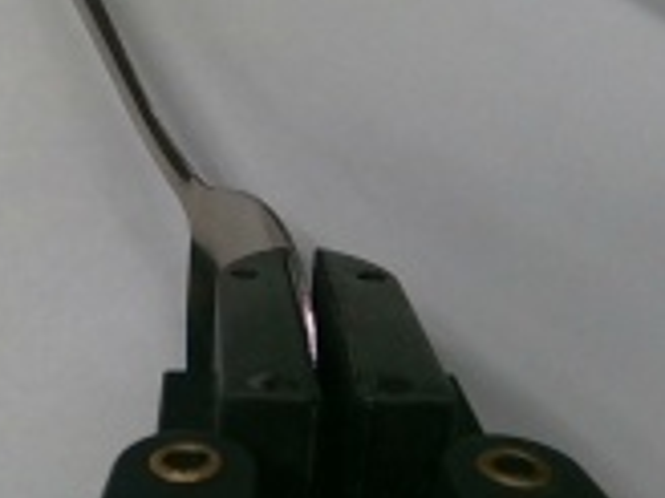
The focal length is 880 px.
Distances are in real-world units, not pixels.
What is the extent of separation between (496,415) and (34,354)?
6.9cm

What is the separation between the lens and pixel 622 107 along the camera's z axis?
0.153 m

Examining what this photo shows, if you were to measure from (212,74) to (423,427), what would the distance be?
0.313 feet

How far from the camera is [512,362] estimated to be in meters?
0.132

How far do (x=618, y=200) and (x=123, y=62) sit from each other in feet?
0.282

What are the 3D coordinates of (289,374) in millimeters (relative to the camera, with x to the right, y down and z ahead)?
(-4, 11, 78)

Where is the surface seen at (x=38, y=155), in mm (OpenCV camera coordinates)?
(-50, -16, 146)

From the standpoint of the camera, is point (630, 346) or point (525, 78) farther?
point (525, 78)

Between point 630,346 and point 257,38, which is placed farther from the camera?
point 257,38

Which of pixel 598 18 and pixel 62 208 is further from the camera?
pixel 598 18

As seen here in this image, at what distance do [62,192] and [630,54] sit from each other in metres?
0.099

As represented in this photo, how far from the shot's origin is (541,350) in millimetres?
133

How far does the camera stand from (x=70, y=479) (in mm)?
122

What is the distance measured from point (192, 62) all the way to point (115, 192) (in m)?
0.029

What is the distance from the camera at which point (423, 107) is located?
15.1cm

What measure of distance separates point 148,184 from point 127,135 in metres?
0.011

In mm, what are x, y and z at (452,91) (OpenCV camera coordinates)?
(19, -27, 153)

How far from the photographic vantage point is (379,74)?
0.154 metres

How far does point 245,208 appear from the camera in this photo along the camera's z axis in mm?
136

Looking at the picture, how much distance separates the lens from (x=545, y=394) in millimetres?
130

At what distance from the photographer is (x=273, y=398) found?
0.074 metres
